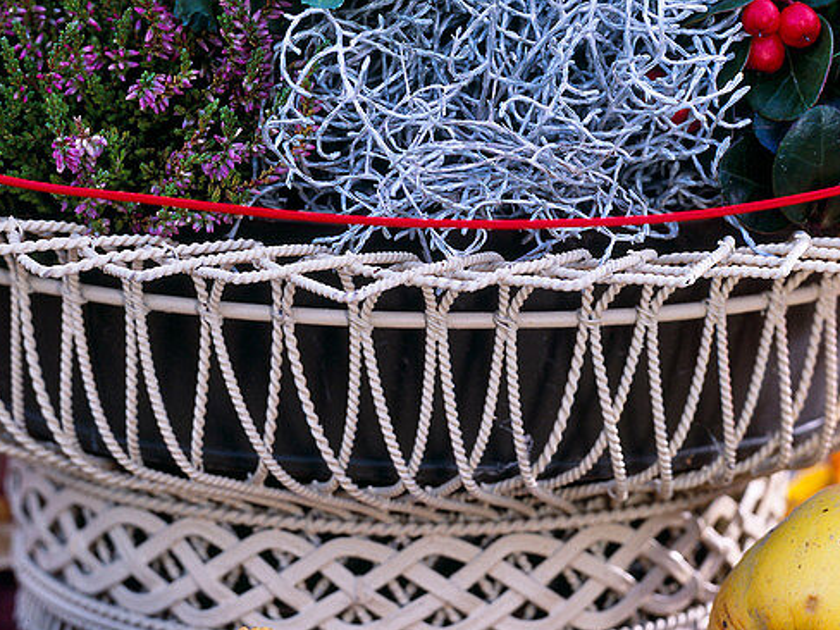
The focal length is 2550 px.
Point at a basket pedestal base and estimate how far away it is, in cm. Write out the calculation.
Pixel: (382, 586)
Edge pixels: (19, 574), (713, 591)
Size in the image = sqrt((713 - 19)**2 + (591 - 574)**2) = 694 px
Physical size ~ 18.7 cm
Distance = focal length * physical size / size in the image = 2550 * 18.7 / 694 = 68.7 cm
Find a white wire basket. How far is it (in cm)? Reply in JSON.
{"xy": [396, 415], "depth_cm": 64.6}
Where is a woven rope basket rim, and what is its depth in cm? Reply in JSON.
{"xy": [382, 272], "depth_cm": 60.8}
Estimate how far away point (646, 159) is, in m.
0.64
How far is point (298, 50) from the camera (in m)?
0.64
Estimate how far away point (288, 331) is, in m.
0.63
